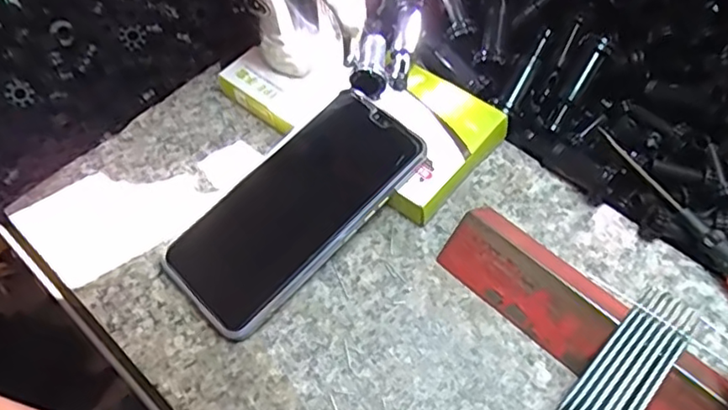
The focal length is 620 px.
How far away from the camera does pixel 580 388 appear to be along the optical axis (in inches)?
11.60

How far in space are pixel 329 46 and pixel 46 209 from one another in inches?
8.33

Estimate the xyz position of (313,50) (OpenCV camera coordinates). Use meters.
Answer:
(-0.034, -0.103, 0.410)

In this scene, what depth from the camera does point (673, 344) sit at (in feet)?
0.978

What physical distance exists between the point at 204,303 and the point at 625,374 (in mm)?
220

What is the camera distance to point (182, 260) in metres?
0.358

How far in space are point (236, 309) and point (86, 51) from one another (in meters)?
0.262

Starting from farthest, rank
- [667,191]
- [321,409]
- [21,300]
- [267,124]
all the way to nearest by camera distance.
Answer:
[21,300] > [267,124] > [667,191] > [321,409]

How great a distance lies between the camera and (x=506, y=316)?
0.340 m

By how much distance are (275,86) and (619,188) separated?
0.763 ft

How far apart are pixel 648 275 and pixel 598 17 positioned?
0.179 metres

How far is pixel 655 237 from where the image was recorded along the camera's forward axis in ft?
1.169

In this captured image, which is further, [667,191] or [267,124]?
[267,124]

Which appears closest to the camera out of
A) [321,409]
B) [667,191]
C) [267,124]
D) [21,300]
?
[321,409]

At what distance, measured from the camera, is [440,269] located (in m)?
0.358

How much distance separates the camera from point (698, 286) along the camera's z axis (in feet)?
1.138

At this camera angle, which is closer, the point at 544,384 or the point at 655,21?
the point at 544,384

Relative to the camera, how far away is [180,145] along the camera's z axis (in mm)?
418

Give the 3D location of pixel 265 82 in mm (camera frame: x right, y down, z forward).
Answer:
(-67, -83, 420)

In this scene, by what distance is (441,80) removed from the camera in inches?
16.19

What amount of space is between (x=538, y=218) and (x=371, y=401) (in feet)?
0.493

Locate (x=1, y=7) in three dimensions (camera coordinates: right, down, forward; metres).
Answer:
(-0.267, -0.146, 0.453)

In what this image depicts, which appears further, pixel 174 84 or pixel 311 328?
pixel 174 84
